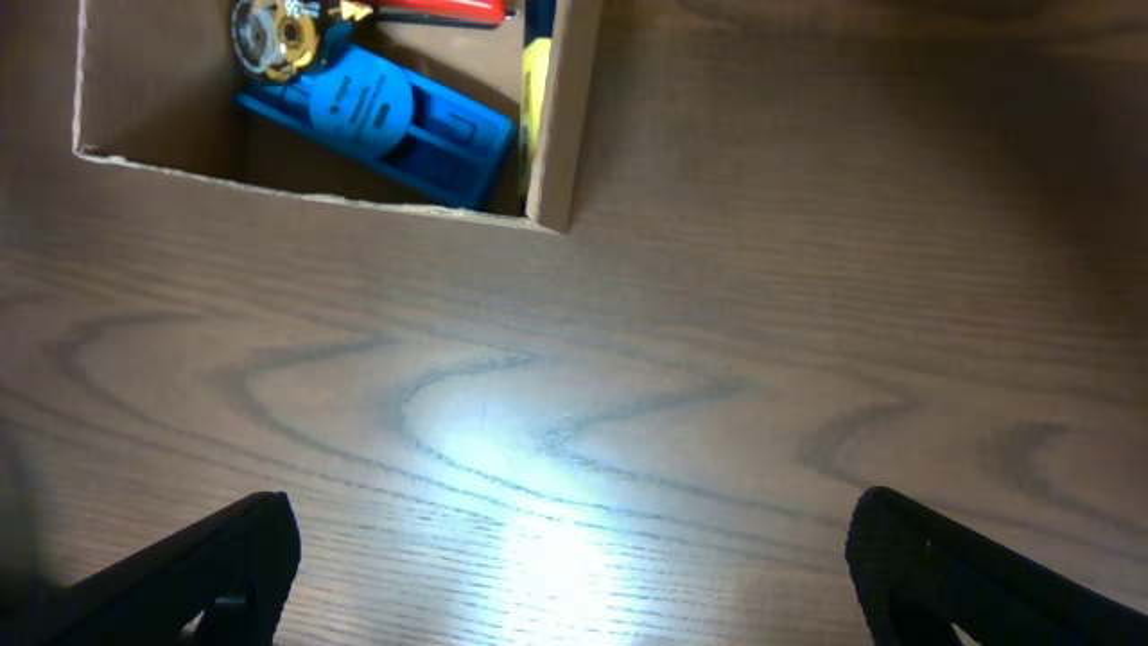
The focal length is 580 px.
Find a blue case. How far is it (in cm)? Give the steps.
Pixel: (365, 106)
Opposite edges: (302, 75), (500, 173)
Size in pixels = sqrt((500 - 302)^2 + (173 - 75)^2) = 221 px
True size: about 10.8 cm
Depth = focal length * true size / size in pixels = 580 * 10.8 / 221 = 28.3 cm
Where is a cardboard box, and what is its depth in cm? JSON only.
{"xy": [162, 122], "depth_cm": 26.4}
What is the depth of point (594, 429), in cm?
32.0
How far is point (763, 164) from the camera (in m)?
0.30
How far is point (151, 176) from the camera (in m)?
0.33
